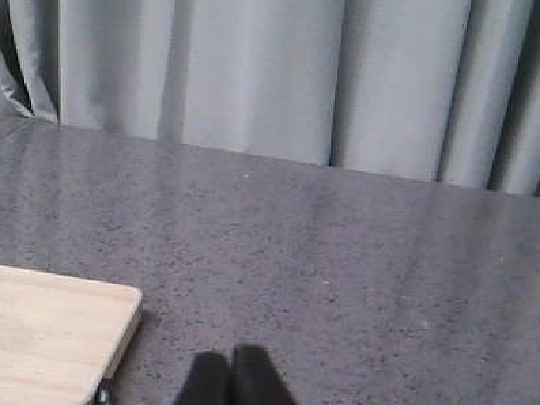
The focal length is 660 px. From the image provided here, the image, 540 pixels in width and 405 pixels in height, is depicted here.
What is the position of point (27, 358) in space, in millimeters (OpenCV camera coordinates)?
(-121, 78, 327)

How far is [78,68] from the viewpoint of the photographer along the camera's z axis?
68.1cm

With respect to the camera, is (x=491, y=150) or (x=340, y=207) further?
(x=491, y=150)

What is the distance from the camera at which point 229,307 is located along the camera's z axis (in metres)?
0.427

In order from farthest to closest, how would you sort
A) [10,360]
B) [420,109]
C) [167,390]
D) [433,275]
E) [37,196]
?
[420,109]
[37,196]
[433,275]
[167,390]
[10,360]

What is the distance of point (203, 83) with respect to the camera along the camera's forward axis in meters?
0.704

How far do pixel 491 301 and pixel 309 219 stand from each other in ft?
0.528

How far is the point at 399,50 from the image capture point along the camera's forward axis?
0.657m

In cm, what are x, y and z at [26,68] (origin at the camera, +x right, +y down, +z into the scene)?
(-25.2, -13.9, 68.5)

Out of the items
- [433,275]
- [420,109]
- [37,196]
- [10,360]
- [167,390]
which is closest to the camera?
[10,360]

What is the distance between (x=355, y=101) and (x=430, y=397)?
380mm

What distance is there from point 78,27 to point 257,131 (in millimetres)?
207

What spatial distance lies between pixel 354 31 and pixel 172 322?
0.383 metres

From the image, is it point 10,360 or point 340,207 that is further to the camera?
point 340,207

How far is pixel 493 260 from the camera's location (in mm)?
543

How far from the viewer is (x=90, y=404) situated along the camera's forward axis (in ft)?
1.015

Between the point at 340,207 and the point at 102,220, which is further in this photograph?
the point at 340,207

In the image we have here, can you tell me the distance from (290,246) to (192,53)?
0.909ft

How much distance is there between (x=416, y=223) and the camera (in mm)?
589

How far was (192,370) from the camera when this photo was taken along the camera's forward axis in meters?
0.105

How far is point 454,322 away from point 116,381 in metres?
0.227

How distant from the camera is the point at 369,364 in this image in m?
0.393

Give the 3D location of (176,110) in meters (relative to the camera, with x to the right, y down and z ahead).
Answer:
(-0.103, -0.100, 0.725)
